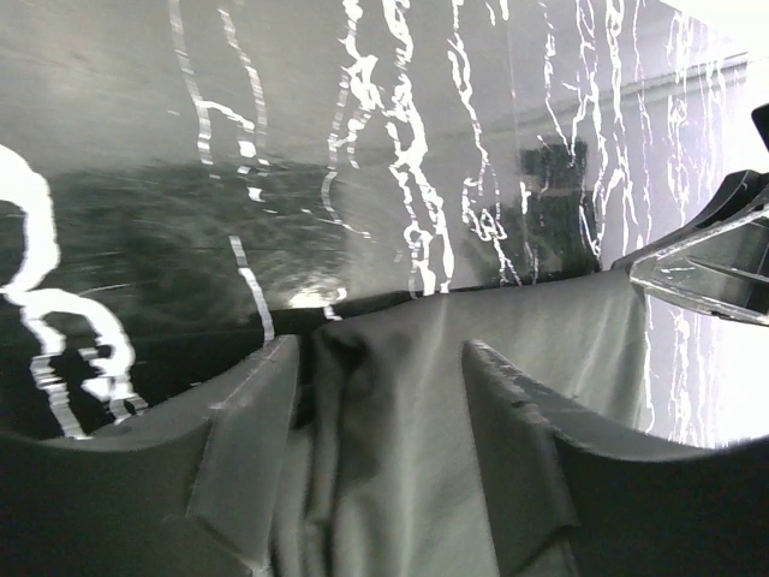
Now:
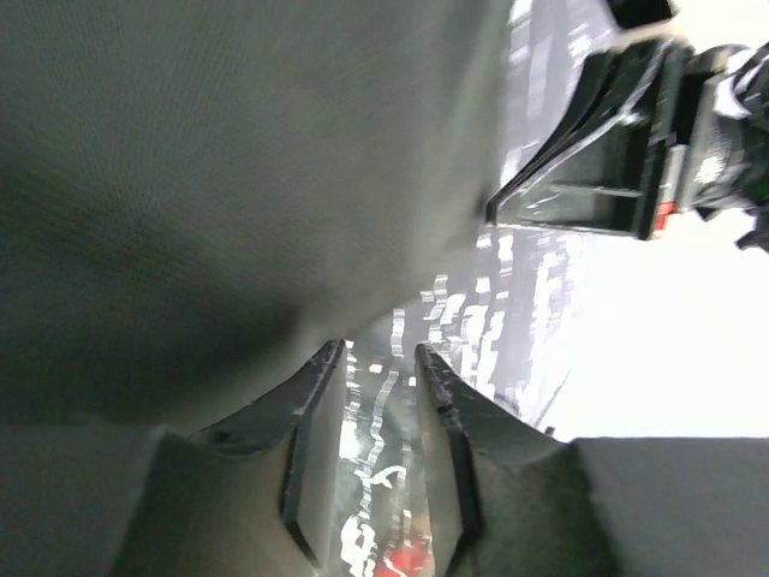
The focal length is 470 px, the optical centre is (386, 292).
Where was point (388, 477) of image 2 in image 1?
out of view
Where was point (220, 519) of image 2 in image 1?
on the gripper
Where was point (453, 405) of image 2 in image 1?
on the gripper
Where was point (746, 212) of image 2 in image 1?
out of view
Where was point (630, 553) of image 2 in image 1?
on the gripper
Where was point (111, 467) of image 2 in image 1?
on the gripper
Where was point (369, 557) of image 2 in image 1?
out of view
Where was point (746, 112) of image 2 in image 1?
out of view
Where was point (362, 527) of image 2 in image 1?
out of view
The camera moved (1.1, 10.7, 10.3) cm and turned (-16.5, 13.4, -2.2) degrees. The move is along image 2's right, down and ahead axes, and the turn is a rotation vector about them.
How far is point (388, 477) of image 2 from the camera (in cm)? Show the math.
In image 1: out of view, so can't triangulate
Depth ≈ 27.9 cm
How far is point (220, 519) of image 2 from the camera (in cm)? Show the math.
In image 1: it moves with the camera, so can't triangulate
Depth ≈ 4.8 cm
